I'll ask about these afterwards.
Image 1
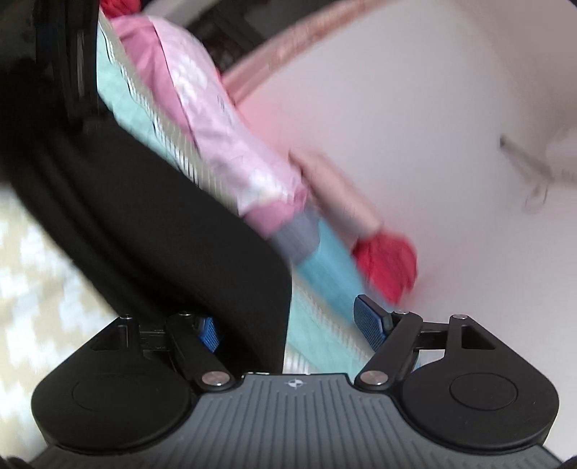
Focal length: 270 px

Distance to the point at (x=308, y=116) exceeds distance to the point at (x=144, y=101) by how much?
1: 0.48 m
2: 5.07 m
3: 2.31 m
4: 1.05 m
4
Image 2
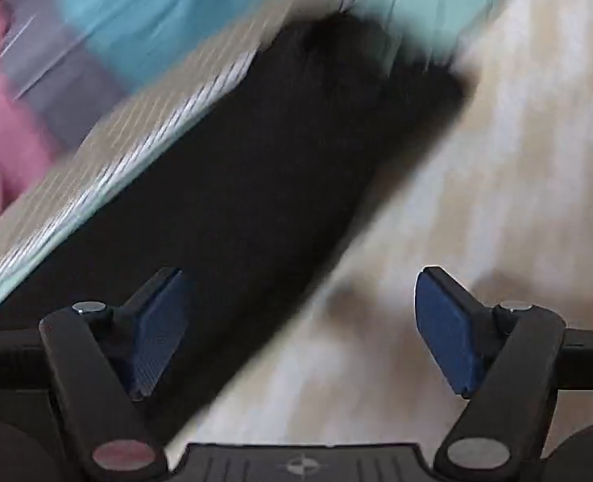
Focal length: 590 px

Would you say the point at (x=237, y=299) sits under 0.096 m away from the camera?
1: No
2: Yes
1
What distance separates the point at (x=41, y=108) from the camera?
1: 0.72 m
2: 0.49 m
1
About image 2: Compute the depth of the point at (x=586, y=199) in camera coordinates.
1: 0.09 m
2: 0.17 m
2
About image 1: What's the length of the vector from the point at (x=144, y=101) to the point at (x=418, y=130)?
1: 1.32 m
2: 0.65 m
1
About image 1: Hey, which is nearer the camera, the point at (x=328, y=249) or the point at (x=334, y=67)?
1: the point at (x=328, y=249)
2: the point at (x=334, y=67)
1
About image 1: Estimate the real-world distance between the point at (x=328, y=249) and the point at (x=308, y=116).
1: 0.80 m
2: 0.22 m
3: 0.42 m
1
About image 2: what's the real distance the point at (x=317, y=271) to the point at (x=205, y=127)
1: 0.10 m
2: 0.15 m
1
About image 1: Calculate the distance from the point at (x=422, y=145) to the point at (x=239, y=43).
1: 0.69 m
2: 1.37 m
2
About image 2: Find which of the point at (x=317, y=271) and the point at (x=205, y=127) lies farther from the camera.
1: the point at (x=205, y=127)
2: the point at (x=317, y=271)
1
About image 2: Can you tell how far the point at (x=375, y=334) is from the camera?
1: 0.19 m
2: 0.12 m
1
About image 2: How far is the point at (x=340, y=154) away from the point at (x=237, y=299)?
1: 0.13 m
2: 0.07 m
2
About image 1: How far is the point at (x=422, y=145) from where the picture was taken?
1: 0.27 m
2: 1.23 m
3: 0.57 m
2
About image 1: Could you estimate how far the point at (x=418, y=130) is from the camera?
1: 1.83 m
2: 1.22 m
2
